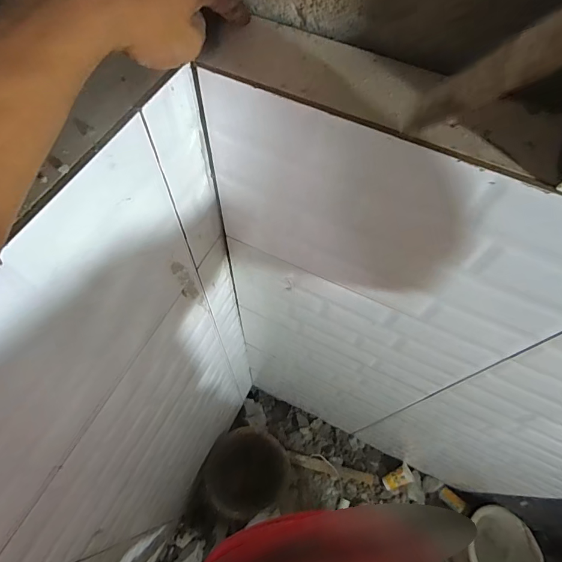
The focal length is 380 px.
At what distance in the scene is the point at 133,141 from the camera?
0.297 metres

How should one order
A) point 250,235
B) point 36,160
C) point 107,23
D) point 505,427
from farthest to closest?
point 505,427 > point 250,235 > point 107,23 > point 36,160

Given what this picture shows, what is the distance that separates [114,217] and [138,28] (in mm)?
139

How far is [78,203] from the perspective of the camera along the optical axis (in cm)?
27.2

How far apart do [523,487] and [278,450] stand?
0.672 metres

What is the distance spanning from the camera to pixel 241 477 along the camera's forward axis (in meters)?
1.176

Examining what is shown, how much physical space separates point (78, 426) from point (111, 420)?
0.216ft

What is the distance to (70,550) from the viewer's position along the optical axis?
0.523m

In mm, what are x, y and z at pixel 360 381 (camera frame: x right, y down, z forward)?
(172, 217, 819)

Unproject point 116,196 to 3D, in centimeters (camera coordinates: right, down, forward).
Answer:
(-13.2, -6.8, 30.5)

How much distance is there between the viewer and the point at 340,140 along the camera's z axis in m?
0.309

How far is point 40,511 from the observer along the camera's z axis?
0.400 metres

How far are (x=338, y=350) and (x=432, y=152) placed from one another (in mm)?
498

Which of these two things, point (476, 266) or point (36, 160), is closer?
point (36, 160)

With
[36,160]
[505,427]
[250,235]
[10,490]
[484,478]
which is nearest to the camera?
[36,160]

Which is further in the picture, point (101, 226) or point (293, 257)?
point (293, 257)

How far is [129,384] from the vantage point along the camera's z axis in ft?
1.539

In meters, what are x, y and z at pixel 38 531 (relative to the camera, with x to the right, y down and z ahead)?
(-0.264, 0.273, 0.414)

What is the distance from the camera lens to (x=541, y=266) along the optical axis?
1.056ft

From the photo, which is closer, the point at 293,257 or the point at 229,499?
the point at 293,257

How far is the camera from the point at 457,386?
2.065 feet

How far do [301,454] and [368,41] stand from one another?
1.374m

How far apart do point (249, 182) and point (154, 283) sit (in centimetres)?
15.4
